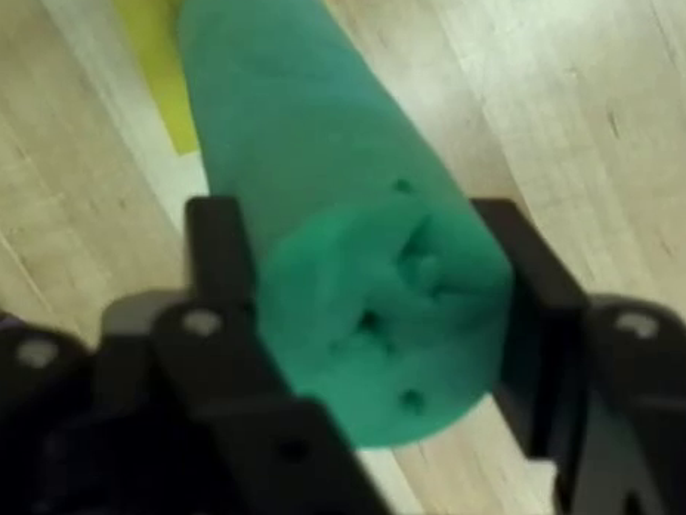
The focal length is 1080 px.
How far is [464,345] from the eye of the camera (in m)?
0.152

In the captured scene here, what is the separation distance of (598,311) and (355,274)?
2.9 cm

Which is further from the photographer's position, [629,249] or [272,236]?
[629,249]

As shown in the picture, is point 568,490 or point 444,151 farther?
point 444,151

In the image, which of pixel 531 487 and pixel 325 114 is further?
pixel 531 487

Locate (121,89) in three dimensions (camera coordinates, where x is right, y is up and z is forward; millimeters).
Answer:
(-70, 53, 335)

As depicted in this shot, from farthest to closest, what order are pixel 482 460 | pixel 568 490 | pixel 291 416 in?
pixel 482 460 > pixel 568 490 > pixel 291 416

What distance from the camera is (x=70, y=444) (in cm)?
11.3

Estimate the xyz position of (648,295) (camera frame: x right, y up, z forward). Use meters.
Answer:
(0.101, -0.012, 0.391)

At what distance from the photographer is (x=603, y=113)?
0.359 m

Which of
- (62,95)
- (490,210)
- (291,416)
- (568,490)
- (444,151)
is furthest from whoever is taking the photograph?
(444,151)

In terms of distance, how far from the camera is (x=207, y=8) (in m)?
0.240

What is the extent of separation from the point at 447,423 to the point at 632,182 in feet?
0.767

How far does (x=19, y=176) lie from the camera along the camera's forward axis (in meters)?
0.344

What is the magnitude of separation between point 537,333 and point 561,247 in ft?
0.784

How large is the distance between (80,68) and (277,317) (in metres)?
0.211

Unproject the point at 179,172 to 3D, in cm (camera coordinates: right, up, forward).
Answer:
(-5.3, 2.8, 35.0)

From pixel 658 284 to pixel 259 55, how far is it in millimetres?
230

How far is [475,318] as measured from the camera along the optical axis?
0.494 feet

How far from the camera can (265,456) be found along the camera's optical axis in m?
0.096

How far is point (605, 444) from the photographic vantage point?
0.121 m

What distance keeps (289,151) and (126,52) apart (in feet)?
0.613

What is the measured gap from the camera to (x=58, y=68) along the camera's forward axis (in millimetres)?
329
